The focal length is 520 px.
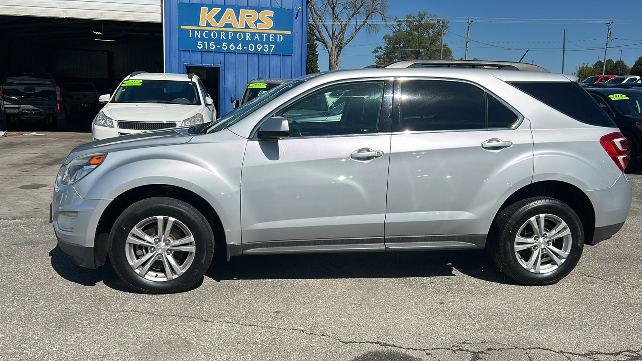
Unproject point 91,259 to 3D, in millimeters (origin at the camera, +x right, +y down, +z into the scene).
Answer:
(-1760, 608, 3961)

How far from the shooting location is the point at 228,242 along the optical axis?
4.02 m

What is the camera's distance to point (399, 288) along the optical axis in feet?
14.1

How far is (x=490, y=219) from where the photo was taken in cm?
421

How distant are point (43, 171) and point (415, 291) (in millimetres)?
8170

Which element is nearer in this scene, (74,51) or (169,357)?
(169,357)

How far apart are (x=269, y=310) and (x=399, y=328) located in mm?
961

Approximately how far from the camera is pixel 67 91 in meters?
23.3

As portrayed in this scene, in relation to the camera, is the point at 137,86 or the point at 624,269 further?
the point at 137,86

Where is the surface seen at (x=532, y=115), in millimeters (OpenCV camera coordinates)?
(1748, -538, 4262)

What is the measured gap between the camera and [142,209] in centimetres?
388

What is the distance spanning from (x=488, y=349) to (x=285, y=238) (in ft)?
5.47

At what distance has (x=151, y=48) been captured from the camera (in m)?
35.2

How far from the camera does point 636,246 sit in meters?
5.56

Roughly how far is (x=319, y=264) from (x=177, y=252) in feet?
4.47

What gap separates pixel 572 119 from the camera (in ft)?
14.1

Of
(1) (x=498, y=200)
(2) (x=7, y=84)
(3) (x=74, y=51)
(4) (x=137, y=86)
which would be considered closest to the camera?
(1) (x=498, y=200)

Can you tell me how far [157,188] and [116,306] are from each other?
94 cm

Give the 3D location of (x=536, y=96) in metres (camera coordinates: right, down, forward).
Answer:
(1.81, -0.71, 4.32)

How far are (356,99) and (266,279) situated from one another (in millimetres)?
1703

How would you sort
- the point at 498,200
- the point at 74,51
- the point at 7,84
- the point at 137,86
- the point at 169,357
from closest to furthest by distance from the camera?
1. the point at 169,357
2. the point at 498,200
3. the point at 137,86
4. the point at 7,84
5. the point at 74,51

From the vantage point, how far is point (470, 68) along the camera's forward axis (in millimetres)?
4465
